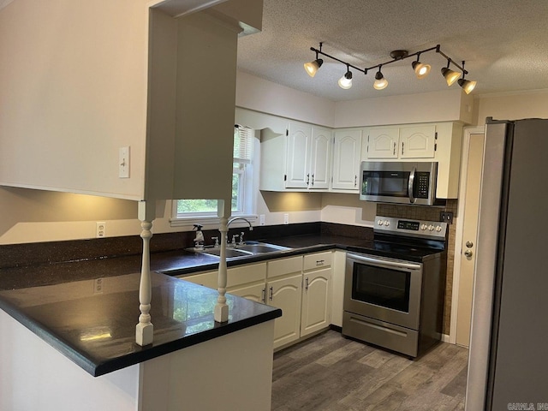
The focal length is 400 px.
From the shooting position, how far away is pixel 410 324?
3.51m

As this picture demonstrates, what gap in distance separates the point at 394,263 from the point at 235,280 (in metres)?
1.48

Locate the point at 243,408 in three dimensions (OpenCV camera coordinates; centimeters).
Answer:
(-13, 89, 176)

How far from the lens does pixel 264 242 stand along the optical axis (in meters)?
3.85

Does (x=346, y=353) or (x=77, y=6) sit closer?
(x=77, y=6)

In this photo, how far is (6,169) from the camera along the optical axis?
2232 mm

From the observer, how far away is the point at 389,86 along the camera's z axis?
3619 millimetres

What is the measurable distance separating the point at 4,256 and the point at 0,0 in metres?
1.44

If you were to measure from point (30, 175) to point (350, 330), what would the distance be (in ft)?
9.96

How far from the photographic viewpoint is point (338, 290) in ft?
13.2

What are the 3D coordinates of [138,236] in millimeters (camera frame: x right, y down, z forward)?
(-1008, 232, 2975)

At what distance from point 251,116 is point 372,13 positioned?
162cm

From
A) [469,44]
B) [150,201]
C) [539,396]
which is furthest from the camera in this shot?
[469,44]

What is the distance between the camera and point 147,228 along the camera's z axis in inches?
54.1

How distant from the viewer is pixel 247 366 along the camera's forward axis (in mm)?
1759

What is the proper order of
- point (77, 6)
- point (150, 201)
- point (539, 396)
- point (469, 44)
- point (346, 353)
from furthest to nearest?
1. point (346, 353)
2. point (469, 44)
3. point (77, 6)
4. point (150, 201)
5. point (539, 396)

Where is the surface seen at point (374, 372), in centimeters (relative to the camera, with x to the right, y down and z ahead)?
(82, 136, 325)

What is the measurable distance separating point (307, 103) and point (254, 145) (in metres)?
0.71

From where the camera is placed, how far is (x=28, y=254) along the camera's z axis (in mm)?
2457

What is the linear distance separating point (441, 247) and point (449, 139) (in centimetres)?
103

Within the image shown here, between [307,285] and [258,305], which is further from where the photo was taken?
[307,285]

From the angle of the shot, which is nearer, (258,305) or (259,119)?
(258,305)

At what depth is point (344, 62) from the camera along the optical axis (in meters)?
2.98
